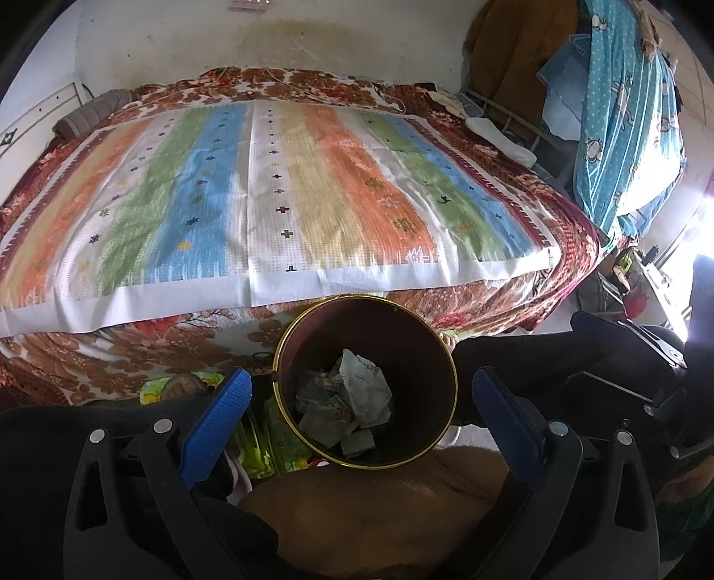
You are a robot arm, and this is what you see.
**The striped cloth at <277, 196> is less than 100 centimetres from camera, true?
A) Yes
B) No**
A)

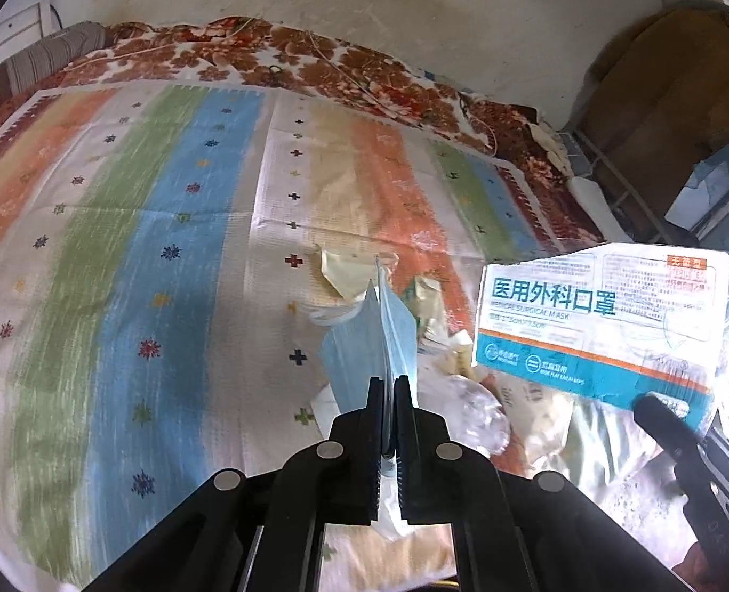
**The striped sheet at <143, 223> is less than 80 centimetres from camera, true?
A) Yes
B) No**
A)

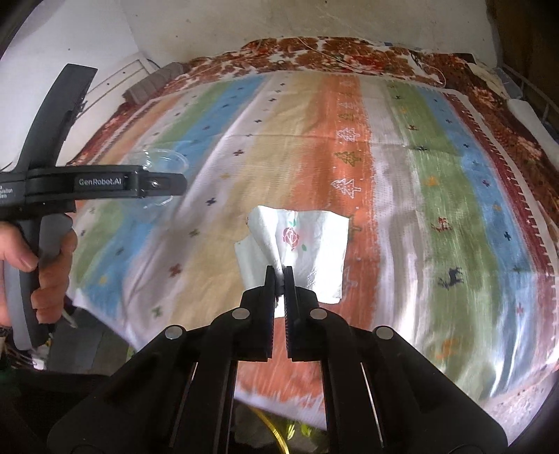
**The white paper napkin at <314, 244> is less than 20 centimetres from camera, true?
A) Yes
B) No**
A)

